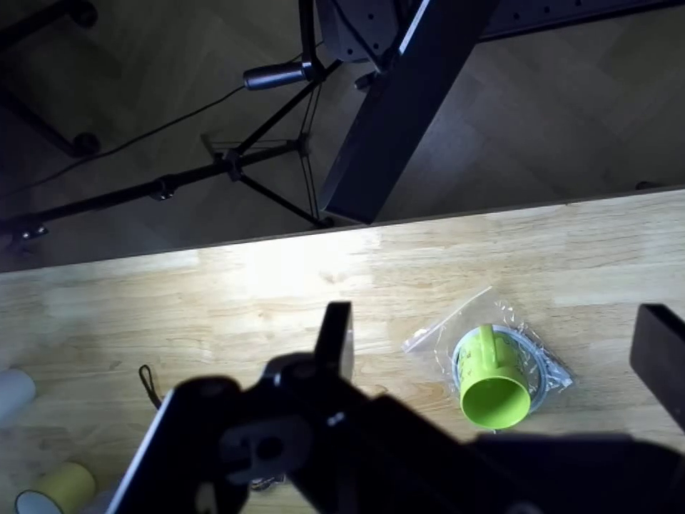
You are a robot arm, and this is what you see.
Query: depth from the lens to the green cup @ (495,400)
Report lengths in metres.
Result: 0.696 m.
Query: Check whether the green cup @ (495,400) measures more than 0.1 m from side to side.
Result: No
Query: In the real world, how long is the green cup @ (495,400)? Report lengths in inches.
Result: Maybe 5.2 in.
